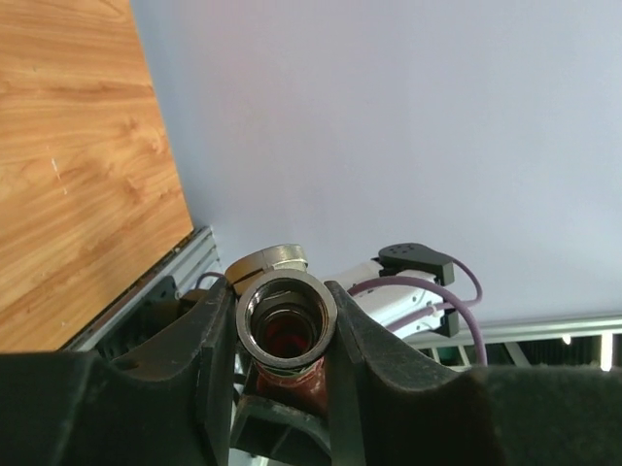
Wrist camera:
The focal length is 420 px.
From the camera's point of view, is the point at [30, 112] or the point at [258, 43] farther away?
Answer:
the point at [258, 43]
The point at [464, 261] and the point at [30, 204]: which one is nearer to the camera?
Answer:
the point at [30, 204]
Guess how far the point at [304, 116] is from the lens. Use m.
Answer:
0.755 m
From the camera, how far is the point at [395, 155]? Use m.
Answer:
0.760 m
